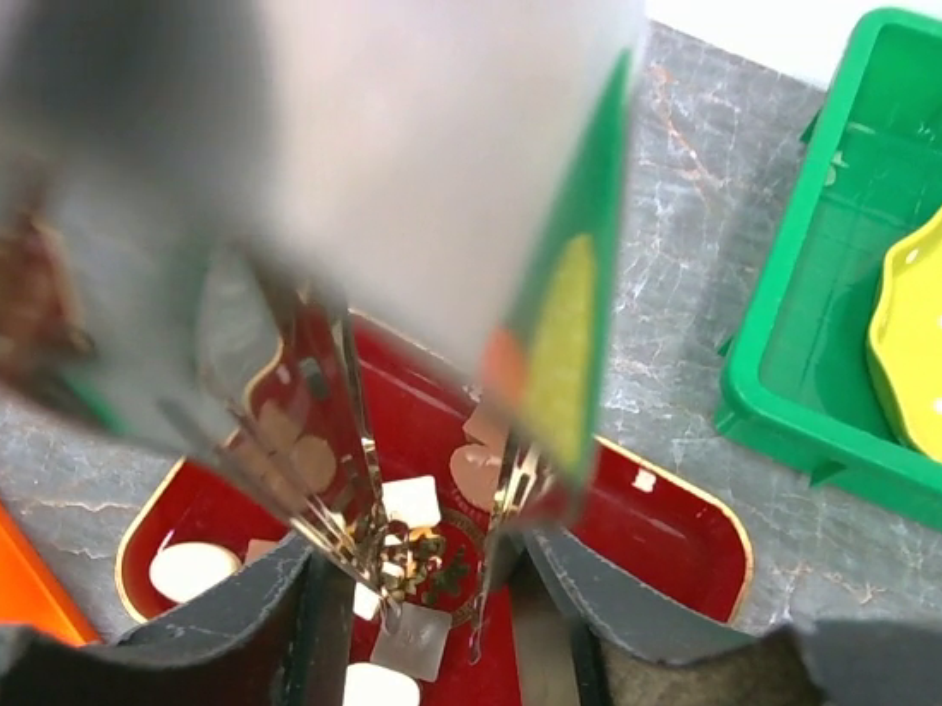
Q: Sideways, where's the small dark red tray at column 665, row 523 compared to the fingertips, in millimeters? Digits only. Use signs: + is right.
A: +105
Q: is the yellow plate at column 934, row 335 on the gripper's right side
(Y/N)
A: Y
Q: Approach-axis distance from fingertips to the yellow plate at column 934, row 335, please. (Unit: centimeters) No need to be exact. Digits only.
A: 16
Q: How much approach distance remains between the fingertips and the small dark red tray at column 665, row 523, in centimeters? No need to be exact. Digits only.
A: 8
